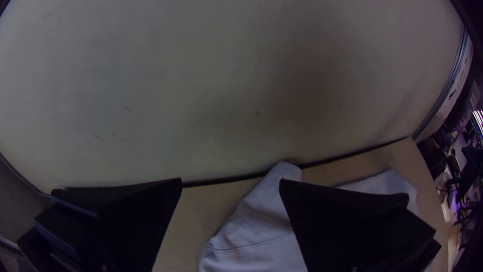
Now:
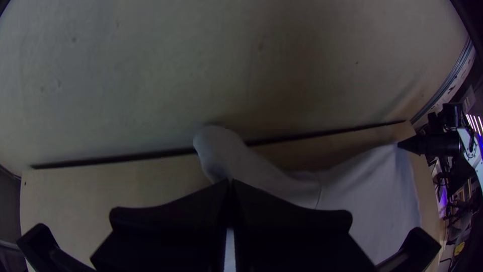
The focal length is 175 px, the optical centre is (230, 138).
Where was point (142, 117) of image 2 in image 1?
[173, 159]
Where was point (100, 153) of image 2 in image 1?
[135, 183]
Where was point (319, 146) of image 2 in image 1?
[314, 175]
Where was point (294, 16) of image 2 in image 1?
[279, 87]
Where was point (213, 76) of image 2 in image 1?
[225, 132]
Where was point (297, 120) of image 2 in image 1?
[293, 155]
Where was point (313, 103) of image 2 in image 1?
[305, 142]
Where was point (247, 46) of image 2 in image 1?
[247, 111]
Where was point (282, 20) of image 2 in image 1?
[270, 92]
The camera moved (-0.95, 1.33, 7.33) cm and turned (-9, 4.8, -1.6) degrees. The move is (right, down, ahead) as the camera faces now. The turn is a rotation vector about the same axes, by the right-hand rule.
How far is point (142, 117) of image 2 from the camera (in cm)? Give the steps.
In image 1: (173, 159)
Lens distortion: too large to triangulate
Depth by eye ≈ 17.6 cm
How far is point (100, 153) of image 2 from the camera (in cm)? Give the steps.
In image 1: (135, 183)
Lens distortion: too large to triangulate
Depth by eye ≈ 20.9 cm
